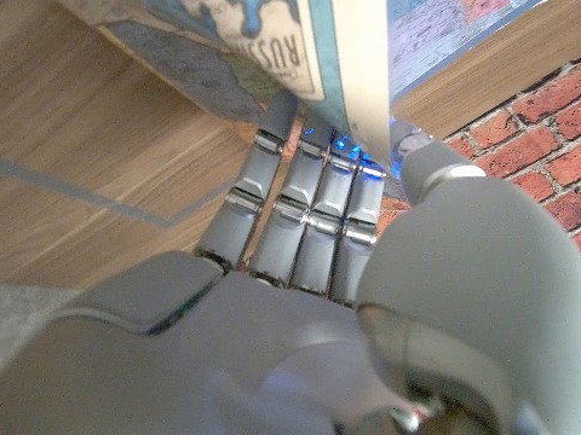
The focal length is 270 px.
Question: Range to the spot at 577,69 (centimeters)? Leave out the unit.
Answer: 47.8

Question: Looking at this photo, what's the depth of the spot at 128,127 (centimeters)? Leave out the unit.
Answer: 32.1

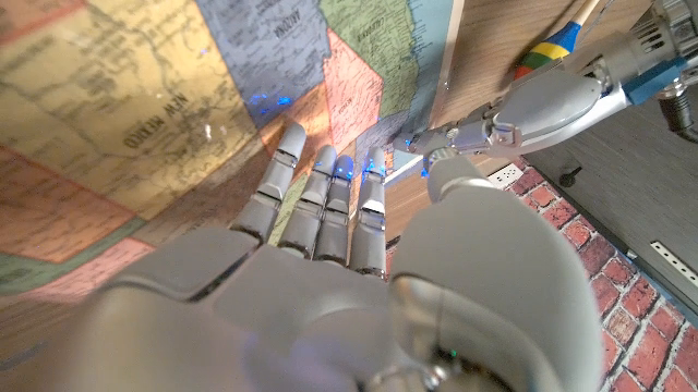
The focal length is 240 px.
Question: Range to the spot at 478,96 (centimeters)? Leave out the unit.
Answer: 33.0

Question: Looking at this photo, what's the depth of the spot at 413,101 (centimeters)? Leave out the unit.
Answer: 25.9

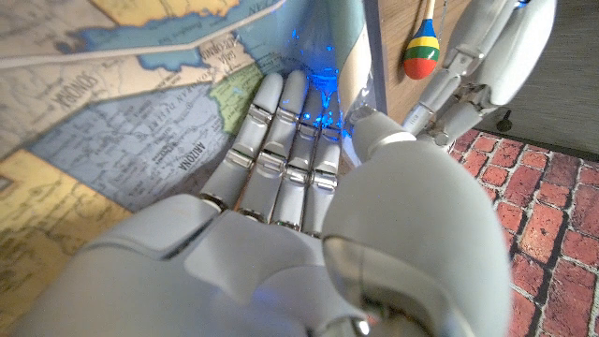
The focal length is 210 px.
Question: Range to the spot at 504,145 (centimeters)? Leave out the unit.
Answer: 79.8

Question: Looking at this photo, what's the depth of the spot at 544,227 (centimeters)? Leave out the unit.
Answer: 54.7

